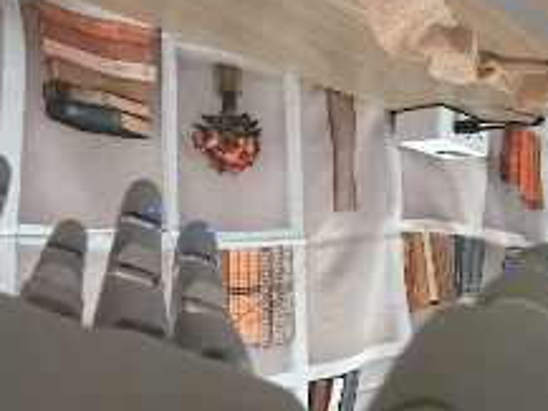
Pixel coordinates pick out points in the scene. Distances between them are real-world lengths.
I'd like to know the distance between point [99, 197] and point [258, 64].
approx 10.0in
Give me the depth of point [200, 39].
Point [200, 39] sits about 23.4in away.
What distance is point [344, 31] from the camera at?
That's 22.5in.
